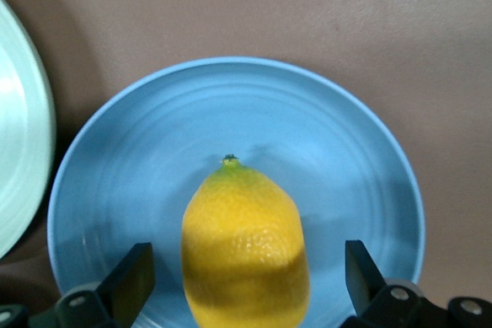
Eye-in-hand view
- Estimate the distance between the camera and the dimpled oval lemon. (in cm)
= 13.2
